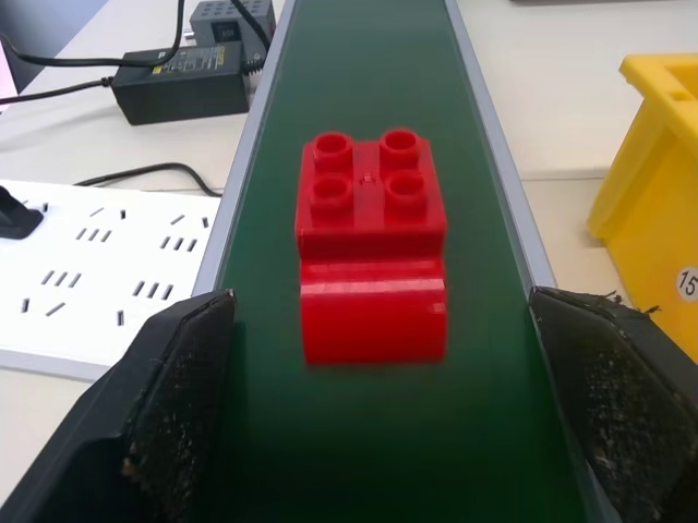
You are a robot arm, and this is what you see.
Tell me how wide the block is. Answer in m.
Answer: 0.032m
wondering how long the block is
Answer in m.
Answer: 0.055m
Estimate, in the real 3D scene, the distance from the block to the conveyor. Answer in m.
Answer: 0.103m
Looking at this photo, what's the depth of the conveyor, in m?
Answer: 0.176m
